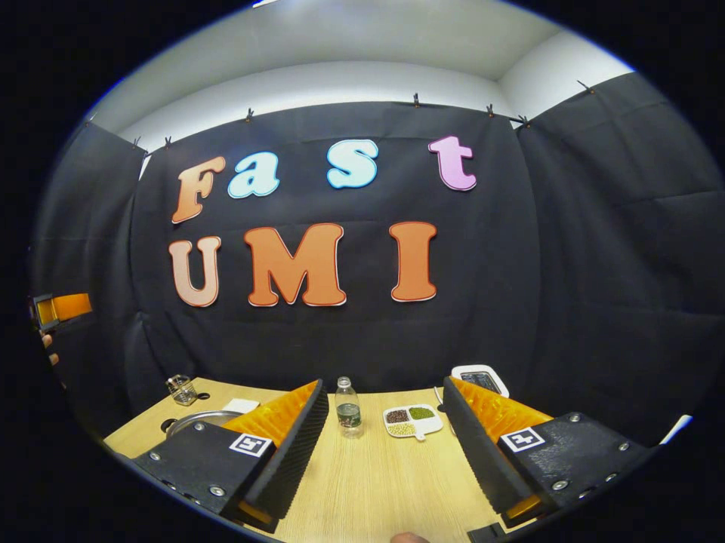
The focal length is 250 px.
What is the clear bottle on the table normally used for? Holding a drink
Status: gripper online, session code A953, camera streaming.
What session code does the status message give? A953
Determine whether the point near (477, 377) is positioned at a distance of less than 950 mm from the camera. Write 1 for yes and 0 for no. 1
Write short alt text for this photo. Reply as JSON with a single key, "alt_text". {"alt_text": "Fisheye view of two gripper jaws over a wooden table with household items, in front of a dark curtain with large cut-out letters."}
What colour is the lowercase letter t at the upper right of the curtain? Pinkish purple
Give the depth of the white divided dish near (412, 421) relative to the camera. roughly 549 mm
